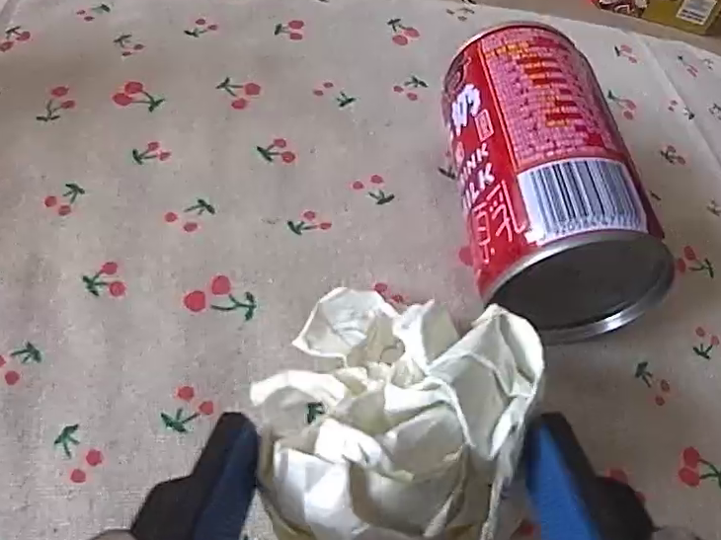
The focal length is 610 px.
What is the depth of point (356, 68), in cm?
21.5
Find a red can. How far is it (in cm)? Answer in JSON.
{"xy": [542, 178], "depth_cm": 13.8}
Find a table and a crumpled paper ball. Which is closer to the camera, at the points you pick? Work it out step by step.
Table: at (20, 207), depth: about 15.4 cm
Crumpled paper ball: at (405, 434), depth: about 9.9 cm
Compare the depths: 9.9 < 15.4
Closer: crumpled paper ball
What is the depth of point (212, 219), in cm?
16.7
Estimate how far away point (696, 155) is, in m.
0.23
